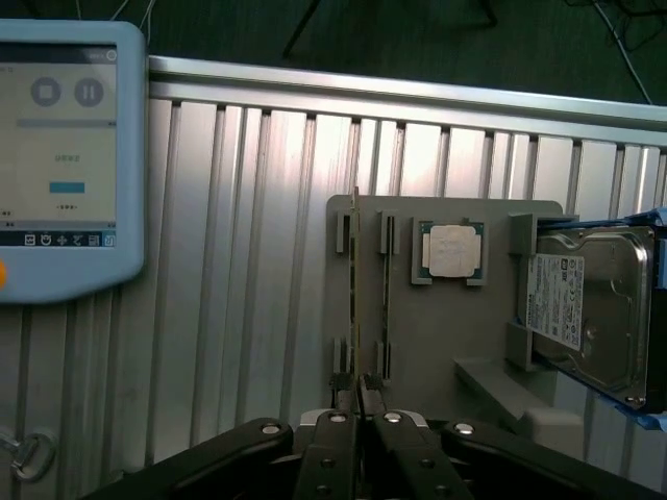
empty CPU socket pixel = not visible
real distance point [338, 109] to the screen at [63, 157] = 9.1 in
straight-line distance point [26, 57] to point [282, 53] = 37.0 in
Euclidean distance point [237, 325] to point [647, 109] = 16.3 in
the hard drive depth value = 9.4 in
